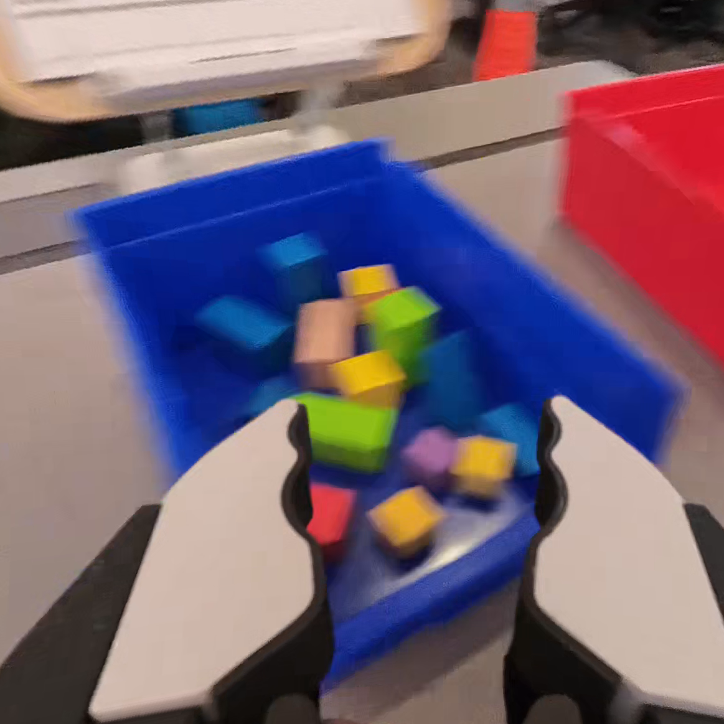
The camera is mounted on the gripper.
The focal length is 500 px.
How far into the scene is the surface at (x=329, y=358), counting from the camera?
13 in

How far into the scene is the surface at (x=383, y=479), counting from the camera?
12 in

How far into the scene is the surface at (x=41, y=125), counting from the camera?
88 in

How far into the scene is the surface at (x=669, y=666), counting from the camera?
2 in

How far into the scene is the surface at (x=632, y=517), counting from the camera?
3 in

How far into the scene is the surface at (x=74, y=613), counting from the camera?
3 in

